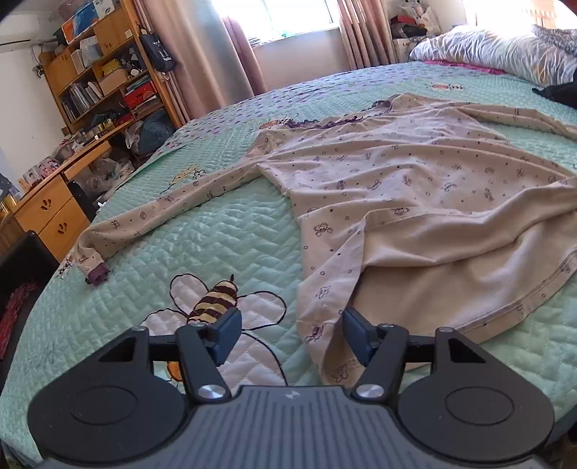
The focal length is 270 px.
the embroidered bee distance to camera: 24.7 centimetres
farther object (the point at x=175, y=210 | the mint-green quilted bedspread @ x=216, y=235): the point at x=175, y=210
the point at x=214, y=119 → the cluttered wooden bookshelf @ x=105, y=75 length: 149.6 centimetres
